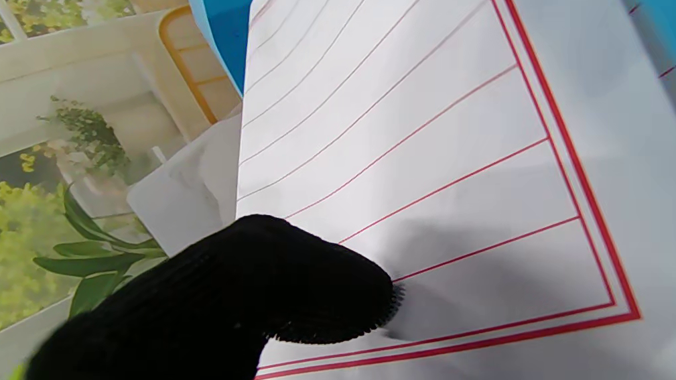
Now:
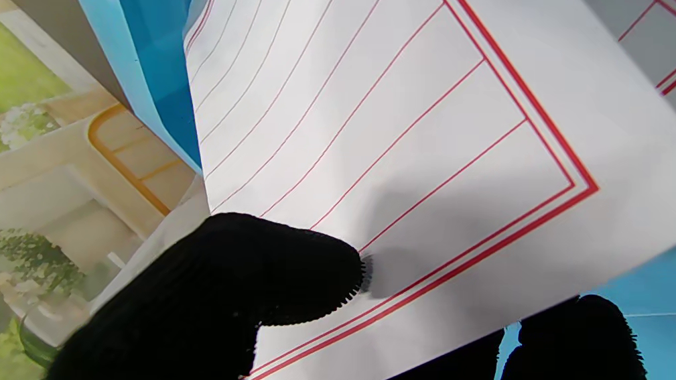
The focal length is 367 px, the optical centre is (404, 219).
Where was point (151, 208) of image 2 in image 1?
[201, 114]
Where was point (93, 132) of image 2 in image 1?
[164, 26]
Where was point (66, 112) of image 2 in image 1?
[144, 0]
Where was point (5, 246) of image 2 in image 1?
[66, 115]
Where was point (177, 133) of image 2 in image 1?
[228, 55]
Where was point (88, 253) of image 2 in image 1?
[136, 141]
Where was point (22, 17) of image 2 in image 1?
out of view
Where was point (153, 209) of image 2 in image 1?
[202, 115]
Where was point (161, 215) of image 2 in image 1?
[208, 123]
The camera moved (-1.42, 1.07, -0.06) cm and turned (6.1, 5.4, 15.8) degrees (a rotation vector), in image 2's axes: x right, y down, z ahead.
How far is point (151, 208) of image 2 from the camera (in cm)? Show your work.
Match in image 1: (201, 114)
Lens distortion: small
Without the rotation = (201, 114) rotated by (-6.1, -5.4, -15.8) degrees = (140, 216)
Parallax in x = 140 − 151 = -11 px
Pixels from centre = 140 − 404 = -264 px
Depth = (focal length × move right − pixels from centre × move ahead) / parallax = (367 × (-1.42) − (-264) × (-0.06)) / (-11) = (-521.14 − 15.84) / (-11) = -536.98 / (-11) = 48.8 cm
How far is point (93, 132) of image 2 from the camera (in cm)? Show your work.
Match in image 1: (164, 26)
Lens distortion: small
Without the rotation = (164, 26) rotated by (-6.1, -5.4, -15.8) degrees = (82, 139)
Parallax in x = 82 − 93 = -11 px
Pixels from centre = 82 − 404 = -322 px
Depth = (focal length × move right − pixels from centre × move ahead) / parallax = (367 × (-1.42) − (-322) × (-0.06)) / (-11) = (-521.14 − 19.32) / (-11) = -540.46 / (-11) = 49.1 cm
